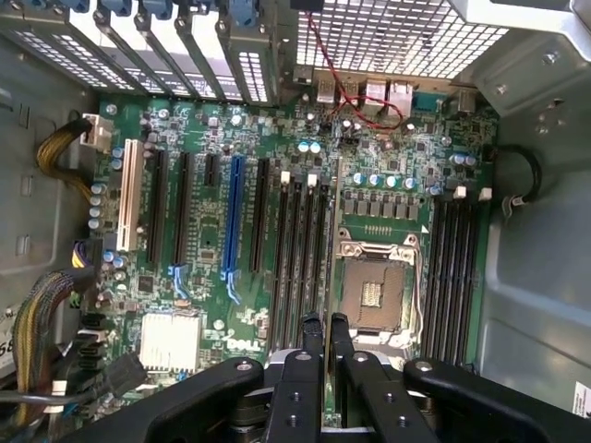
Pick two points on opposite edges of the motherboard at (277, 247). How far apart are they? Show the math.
Actual span ≈ 31.1 cm
Endpoints: (102, 249), (484, 246)
Span in the image = √((484 - 102)² + (249 - 246)²) = 382 px
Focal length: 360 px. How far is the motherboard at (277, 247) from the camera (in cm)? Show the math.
Distance from the camera = focal length · actual span / span in the image = 360 · 31.1 / 382 = 29.3 cm
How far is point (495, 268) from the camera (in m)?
0.289
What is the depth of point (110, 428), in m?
0.074
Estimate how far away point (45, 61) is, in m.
0.234
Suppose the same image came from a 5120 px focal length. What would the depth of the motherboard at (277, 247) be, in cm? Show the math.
Distance from the camera = focal length · actual span / span in the image = 5120 · 31.1 / 382 = 416.8 cm
